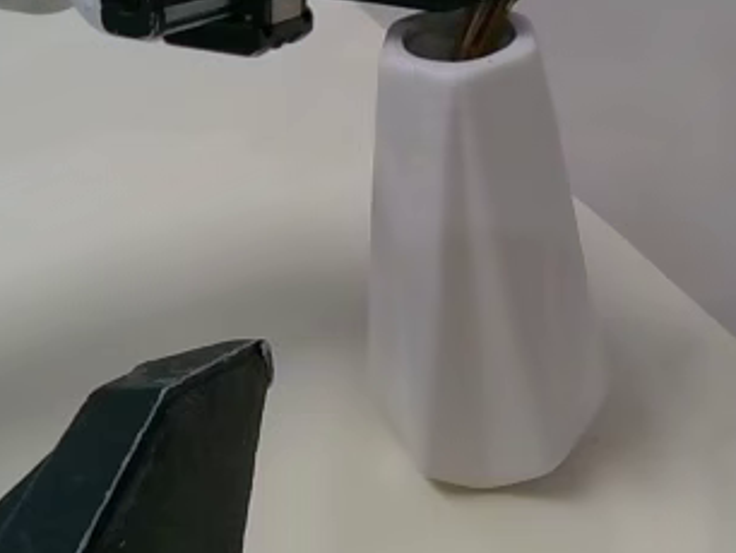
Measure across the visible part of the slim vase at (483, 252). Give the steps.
Physical size ≈ 6.4 cm
Edge pixels: (371, 255), (583, 250)
Size in pixels = √((583 − 371)² + (255 − 250)²) = 212 px
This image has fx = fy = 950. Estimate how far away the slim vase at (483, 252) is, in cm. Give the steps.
Distance = focal length × physical size / size in pixels = 950 × 6.4 / 212 = 28.7 cm
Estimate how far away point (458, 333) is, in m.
0.277
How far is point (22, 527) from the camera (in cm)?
6.3
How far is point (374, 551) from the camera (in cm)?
30.7
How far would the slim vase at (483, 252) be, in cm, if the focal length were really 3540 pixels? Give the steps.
Distance = focal length × physical size / size in pixels = 3540 × 6.4 / 212 = 106.9 cm
